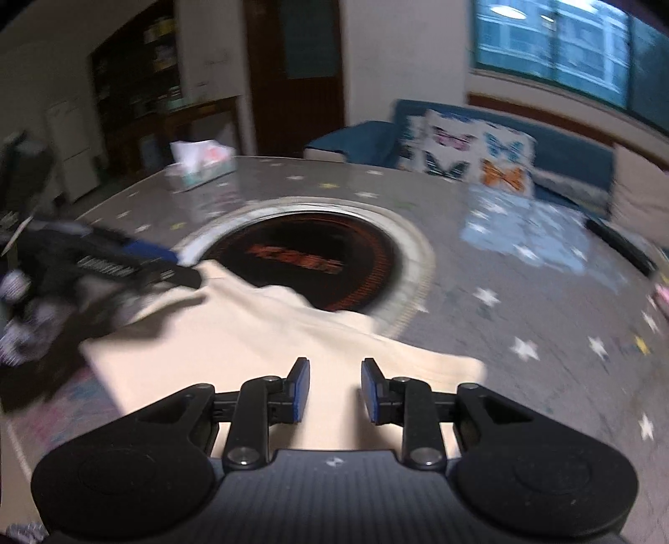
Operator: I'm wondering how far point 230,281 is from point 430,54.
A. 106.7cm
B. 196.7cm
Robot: B
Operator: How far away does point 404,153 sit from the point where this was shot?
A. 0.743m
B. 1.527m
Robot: B
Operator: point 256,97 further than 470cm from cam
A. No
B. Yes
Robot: A
